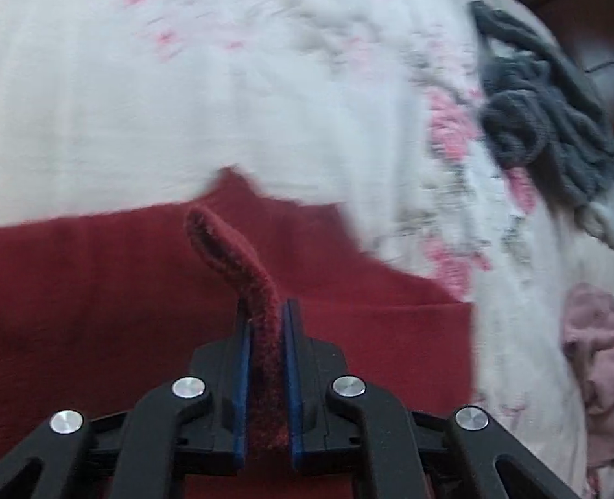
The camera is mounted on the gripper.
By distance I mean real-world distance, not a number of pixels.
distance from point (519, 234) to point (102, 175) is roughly 599 mm
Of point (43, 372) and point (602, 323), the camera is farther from point (602, 323).
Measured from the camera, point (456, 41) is 698 mm away.
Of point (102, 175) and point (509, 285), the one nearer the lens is point (102, 175).
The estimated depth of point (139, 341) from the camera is 234 mm.
